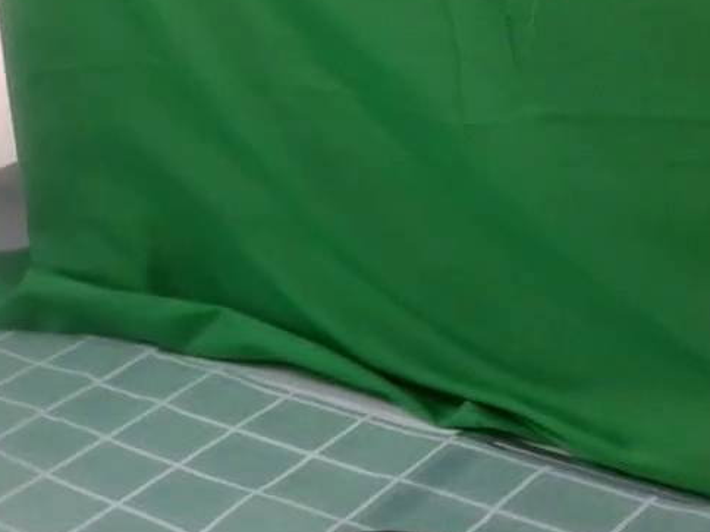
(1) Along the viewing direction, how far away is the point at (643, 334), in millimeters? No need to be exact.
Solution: 551 mm
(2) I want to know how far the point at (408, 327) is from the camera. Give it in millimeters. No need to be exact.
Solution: 627 mm
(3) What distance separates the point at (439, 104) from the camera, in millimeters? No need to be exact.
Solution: 574 mm
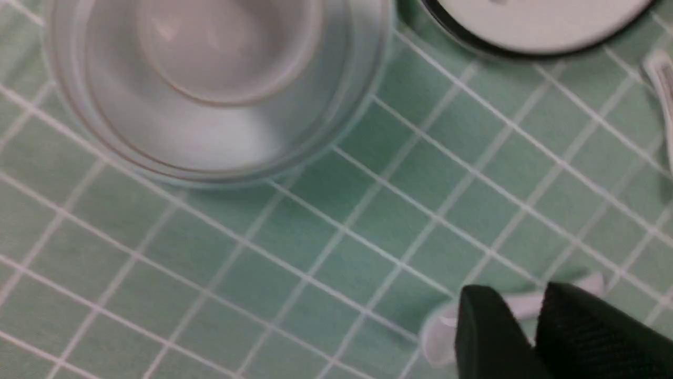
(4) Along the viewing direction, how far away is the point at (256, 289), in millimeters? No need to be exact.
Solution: 297 mm
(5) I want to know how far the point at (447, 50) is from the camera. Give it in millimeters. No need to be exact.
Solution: 297 mm
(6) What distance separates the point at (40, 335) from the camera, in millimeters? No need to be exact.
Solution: 278 mm
